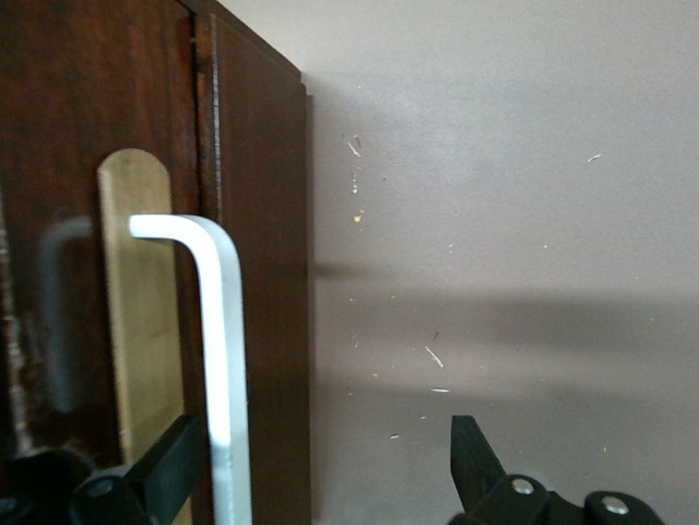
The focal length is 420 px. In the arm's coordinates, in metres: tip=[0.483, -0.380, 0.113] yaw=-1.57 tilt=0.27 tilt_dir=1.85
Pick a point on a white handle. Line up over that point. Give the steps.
White handle: at (212, 248)
Where the gripper would land: (385, 332)
Offset right in the picture ≈ -0.023 m
Offset up in the picture ≈ 0.074 m
Picture right, in the arm's axes = (cos(yaw), sin(yaw)) = (cos(-1.57), sin(-1.57)) = (0.001, -1.000)
Picture up, in the arm's axes = (-sin(yaw), cos(yaw)) = (1.000, 0.001)
Move = offset right * picture right + offset up * picture up = -0.023 * (0.001, -1.000) + 0.074 * (1.000, 0.001) = (0.074, 0.023) m
New position = tip + move = (0.483, -0.380) + (0.074, 0.023) = (0.557, -0.357) m
Length of the move = sqrt(0.074^2 + 0.023^2) = 0.077 m
Already lined up (within 0.02 m)? 0.077 >= 0.02, so no
